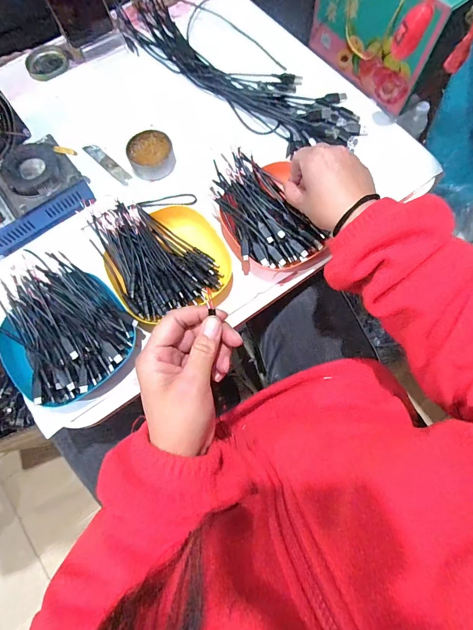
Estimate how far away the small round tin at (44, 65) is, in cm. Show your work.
Edge pixels: (24, 63), (69, 63)
True span ≈ 7.2 cm
Span in pixels = 69 - 24 = 45 px
Focal length ≈ 350 px
Depth = focal length * true span / span in pixels = 350 * 7.2 / 45 = 56.0 cm
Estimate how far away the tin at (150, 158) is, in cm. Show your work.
Edge pixels: (150, 129), (150, 181)
True span ≈ 7.2 cm
Span in pixels = 181 - 129 = 52 px
Depth = focal length * true span / span in pixels = 350 * 7.2 / 52 = 48.5 cm
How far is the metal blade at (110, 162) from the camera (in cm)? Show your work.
Edge pixels: (85, 146), (128, 184)
True span ≈ 8.2 cm
Span in pixels = sqrt((128 - 85)^2 + (184 - 146)^2) = 57 px
Depth = focal length * true span / span in pixels = 350 * 8.2 / 57 = 50.4 cm
